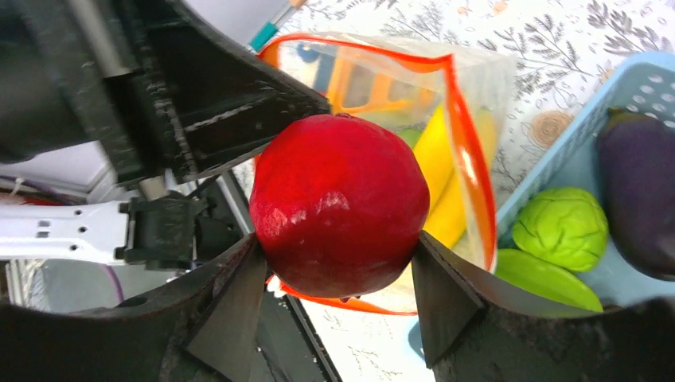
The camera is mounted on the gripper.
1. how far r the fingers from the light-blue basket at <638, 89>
273 mm from the fingertips.
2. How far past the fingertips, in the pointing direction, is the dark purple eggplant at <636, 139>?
About 119 mm along the axis.
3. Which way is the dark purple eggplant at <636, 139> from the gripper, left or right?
Right.
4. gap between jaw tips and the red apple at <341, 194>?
About 47 mm.
